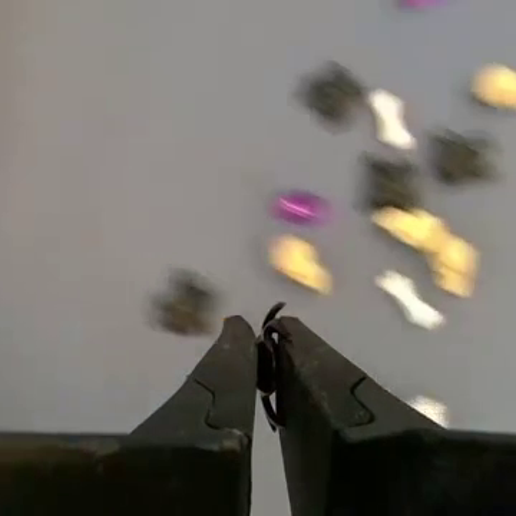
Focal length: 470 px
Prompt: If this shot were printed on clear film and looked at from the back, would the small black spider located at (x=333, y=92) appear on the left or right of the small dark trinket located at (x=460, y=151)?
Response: right

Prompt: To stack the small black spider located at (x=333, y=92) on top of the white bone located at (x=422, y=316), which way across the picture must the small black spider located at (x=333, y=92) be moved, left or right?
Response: right

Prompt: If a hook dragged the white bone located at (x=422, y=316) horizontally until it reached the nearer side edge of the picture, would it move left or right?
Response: right

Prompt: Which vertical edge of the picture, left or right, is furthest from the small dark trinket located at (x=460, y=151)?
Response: left

